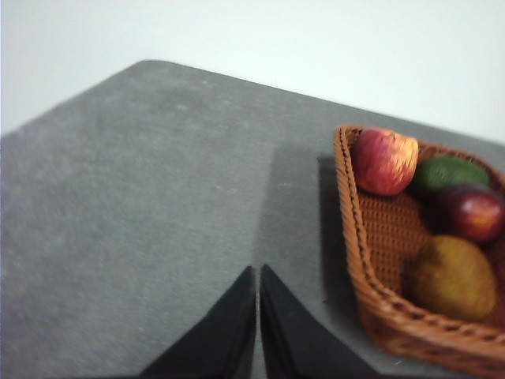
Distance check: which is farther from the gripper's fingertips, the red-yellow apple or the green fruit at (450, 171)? green fruit
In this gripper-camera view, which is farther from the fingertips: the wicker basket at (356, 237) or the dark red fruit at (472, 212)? dark red fruit
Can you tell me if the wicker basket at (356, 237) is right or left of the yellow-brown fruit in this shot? left
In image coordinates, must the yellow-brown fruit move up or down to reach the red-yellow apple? up
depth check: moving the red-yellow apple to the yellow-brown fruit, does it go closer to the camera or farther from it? closer
